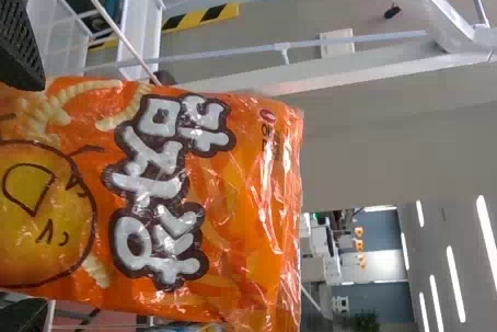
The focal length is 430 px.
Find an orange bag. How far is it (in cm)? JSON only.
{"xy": [123, 195], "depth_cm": 23.2}
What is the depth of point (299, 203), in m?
0.277
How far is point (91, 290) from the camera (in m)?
0.230
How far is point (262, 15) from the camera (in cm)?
179.7
